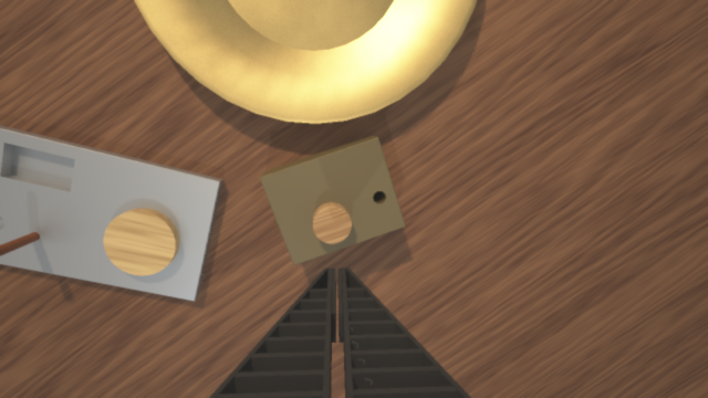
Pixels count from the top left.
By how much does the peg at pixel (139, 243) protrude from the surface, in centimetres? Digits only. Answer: 0.7
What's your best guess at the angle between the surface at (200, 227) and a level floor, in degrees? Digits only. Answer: 0
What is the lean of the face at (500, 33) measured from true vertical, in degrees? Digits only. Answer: 90
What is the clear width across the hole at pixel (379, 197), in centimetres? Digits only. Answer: 0.7
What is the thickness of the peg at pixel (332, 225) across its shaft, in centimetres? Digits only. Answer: 2.0
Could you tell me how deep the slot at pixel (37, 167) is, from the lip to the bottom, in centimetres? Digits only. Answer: 0.7
